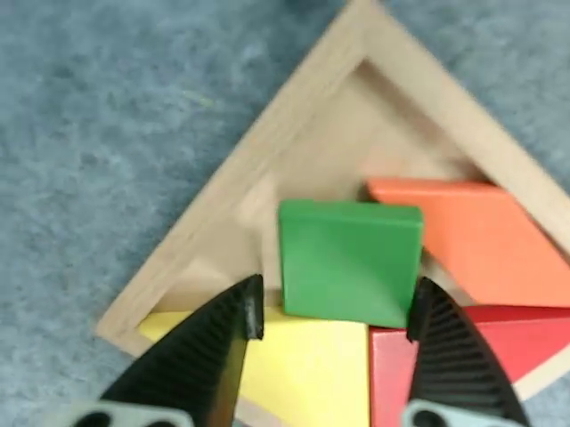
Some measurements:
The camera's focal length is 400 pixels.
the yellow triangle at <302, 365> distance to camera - 0.13 m
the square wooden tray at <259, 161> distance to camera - 0.10 m
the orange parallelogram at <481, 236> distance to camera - 0.11 m
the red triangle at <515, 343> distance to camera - 0.12 m
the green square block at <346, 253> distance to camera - 0.11 m
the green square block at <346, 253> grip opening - 0.04 m
